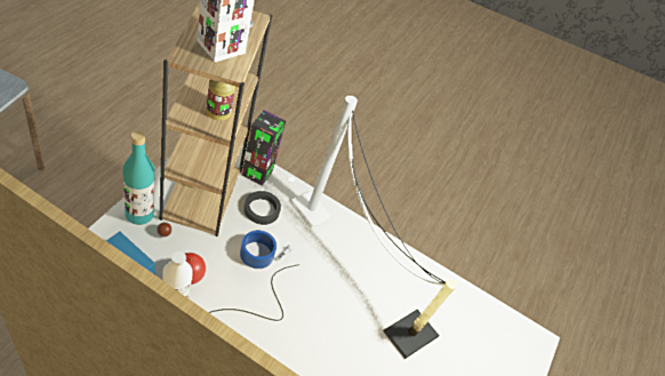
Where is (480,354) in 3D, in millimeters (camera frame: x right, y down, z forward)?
(377, 429, 1535)

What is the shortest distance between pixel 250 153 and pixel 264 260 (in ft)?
1.039

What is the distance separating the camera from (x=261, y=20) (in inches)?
51.61

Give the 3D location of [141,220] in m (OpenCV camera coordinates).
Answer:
(-0.502, 0.083, 1.502)

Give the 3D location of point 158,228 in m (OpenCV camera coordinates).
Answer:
(-0.452, 0.103, 1.491)

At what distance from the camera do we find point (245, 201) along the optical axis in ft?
5.332

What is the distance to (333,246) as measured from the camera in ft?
5.363

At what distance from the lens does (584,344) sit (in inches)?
100.44

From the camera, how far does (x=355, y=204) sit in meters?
2.730

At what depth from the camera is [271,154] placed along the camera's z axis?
162.3 centimetres

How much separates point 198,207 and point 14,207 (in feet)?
2.381

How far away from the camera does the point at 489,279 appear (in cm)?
264.6

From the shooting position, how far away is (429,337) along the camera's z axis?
59.45 inches

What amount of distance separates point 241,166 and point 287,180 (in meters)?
0.143

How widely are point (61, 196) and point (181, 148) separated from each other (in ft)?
3.792

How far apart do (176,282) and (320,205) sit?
54.8cm

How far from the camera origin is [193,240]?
5.021ft
